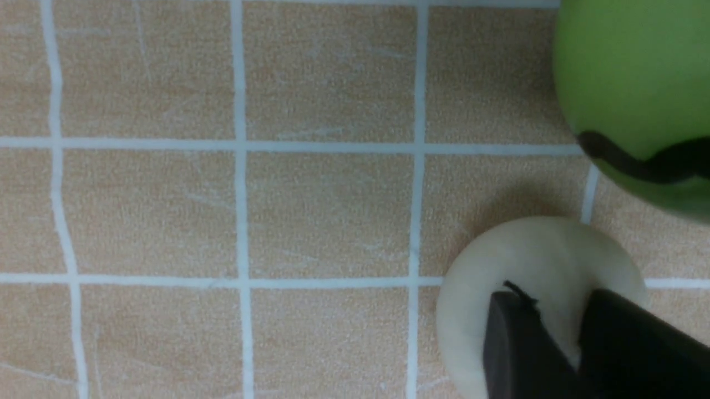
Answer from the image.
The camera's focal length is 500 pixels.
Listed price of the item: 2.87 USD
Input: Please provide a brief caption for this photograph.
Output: Two rounded objects near a gripper
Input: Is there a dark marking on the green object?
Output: Yes, there is a dark marking on the green object.
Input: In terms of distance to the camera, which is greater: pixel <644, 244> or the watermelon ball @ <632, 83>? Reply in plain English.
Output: Out of pixel <644, 244> and the watermelon ball @ <632, 83>, the one further from the camera is pixel <644, 244>.
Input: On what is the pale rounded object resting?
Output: The pale rounded object is resting on a tan surface marked with white lines.
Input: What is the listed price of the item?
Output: 2.87 USD
